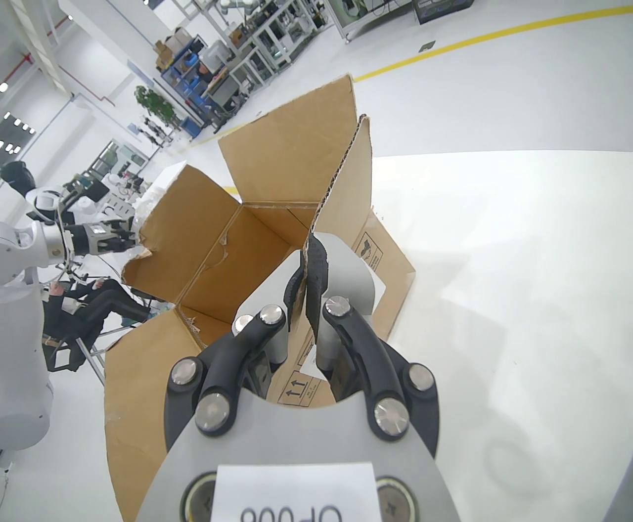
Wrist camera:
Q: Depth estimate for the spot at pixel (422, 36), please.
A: Roughly 74.4in.
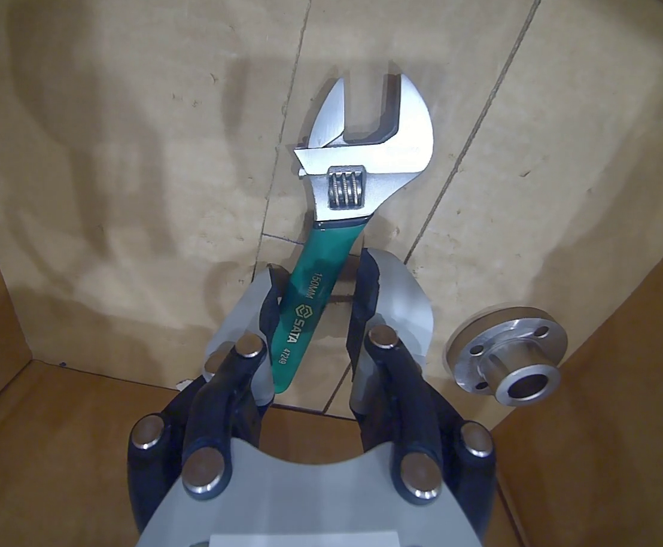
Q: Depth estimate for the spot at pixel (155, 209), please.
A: Roughly 4.1in.
